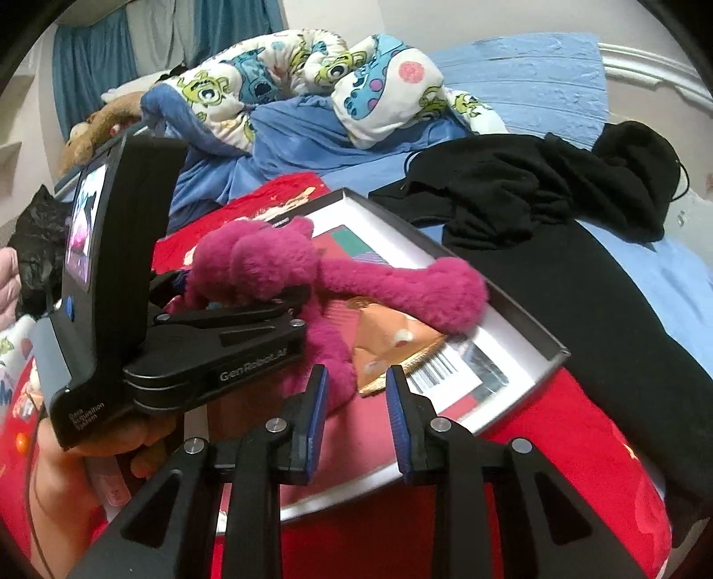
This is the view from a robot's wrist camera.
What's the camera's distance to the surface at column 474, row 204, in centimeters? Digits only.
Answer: 25.1
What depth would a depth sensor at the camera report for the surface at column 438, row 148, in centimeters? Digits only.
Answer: 39.4
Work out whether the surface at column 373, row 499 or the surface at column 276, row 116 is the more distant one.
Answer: surface at column 276, row 116
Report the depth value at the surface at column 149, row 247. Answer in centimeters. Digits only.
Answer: 6.8
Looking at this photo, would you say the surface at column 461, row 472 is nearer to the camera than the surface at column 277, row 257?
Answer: Yes.
